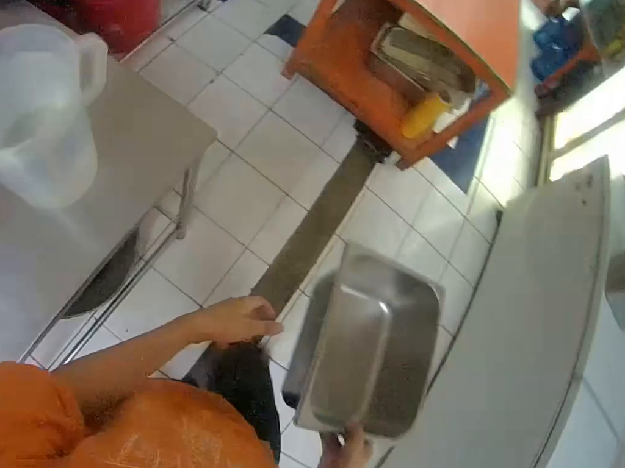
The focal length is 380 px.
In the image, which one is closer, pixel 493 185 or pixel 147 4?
pixel 147 4

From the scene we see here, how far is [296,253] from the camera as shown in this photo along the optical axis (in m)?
1.573

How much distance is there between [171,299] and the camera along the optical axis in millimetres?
1269

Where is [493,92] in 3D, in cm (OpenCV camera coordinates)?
(73.4, -51.1, 126.5)

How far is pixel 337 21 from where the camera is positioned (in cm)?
173.6

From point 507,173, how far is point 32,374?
8.551 feet

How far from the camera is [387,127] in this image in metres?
1.750

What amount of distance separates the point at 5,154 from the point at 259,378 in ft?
3.773

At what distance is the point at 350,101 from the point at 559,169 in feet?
5.722

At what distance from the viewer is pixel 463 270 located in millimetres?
1862

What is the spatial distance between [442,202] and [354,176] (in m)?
0.516

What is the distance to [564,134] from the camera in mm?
2475

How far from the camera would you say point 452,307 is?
1.814 m

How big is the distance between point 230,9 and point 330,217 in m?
1.225

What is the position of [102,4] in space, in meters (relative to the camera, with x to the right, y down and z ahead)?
(-0.729, -0.863, 1.039)

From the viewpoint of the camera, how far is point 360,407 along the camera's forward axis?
71.5cm

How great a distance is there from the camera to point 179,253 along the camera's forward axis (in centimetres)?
134.2

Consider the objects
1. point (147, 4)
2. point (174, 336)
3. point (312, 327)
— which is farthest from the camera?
point (147, 4)

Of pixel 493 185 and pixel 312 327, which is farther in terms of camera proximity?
pixel 493 185

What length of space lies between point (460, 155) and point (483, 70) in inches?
34.97

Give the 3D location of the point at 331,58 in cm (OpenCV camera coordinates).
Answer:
(12.5, -82.0, 165.2)

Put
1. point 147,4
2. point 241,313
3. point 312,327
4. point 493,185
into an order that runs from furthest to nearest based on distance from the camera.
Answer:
point 493,185 → point 147,4 → point 312,327 → point 241,313
